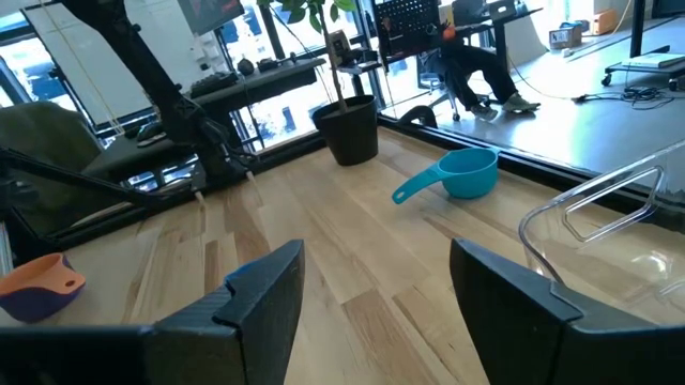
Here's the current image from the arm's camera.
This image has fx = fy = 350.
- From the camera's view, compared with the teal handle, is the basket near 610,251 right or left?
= right
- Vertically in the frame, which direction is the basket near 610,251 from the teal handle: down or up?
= down
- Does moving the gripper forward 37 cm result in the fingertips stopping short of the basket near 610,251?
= Nope
